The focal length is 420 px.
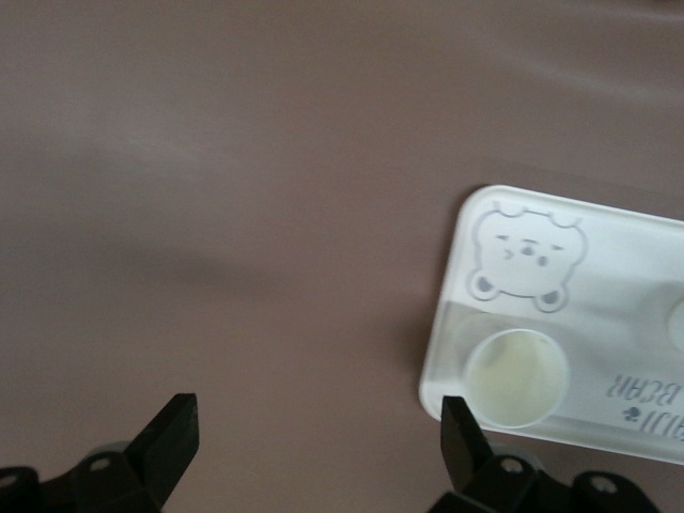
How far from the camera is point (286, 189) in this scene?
0.365 metres

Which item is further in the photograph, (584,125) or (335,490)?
(335,490)

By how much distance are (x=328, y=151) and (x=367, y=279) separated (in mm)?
118

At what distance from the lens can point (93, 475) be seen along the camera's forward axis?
0.102 metres

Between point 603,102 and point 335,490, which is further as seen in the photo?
point 335,490

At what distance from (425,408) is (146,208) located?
1.034 feet

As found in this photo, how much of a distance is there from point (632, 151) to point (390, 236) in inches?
8.84

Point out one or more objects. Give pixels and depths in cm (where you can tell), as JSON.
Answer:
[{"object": "tray", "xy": [620, 246], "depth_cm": 36.9}, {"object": "free cup", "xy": [515, 376]}]

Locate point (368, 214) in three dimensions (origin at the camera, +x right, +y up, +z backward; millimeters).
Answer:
(20, 41, -367)

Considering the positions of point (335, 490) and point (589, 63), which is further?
point (335, 490)

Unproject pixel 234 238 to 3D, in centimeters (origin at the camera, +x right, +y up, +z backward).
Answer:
(-9.9, 2.0, -37.1)

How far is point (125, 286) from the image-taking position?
1.236 feet

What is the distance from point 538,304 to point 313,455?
25.6 centimetres

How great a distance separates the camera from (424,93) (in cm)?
35.4

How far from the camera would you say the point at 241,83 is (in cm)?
35.3

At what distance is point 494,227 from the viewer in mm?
365

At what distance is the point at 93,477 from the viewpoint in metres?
0.102

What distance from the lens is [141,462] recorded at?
115 mm
